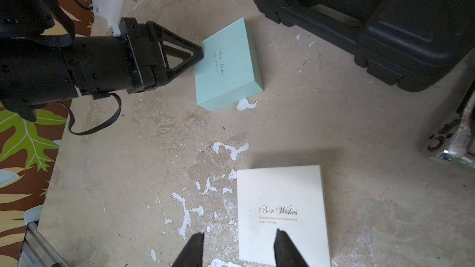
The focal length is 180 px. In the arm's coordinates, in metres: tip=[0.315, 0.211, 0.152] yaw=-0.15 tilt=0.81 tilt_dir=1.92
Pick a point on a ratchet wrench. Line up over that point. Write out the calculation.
Ratchet wrench: at (455, 143)
Spot straight below the gripper: (285, 215)
Gap right in the picture ≈ 0.137 m
Gap up in the picture ≈ 0.059 m
Picture right, in the arm's axes = (cos(yaw), sin(yaw)) = (cos(-0.15), sin(-0.15)) = (0.989, -0.149)
Picture up, in the arm's axes = (-sin(yaw), cos(yaw)) = (0.149, 0.989)
Move = gap right × picture right + gap up × picture up = 0.137 × (0.989, -0.149) + 0.059 × (0.149, 0.989) = (0.144, 0.038) m
Target = tip + move = (0.315, 0.211) + (0.144, 0.038) = (0.459, 0.249) m
Distance to move = √(0.144² + 0.038²) = 0.149 m
Lined up to begin with (within 0.02 m)? 0.149 ≥ 0.02, so no
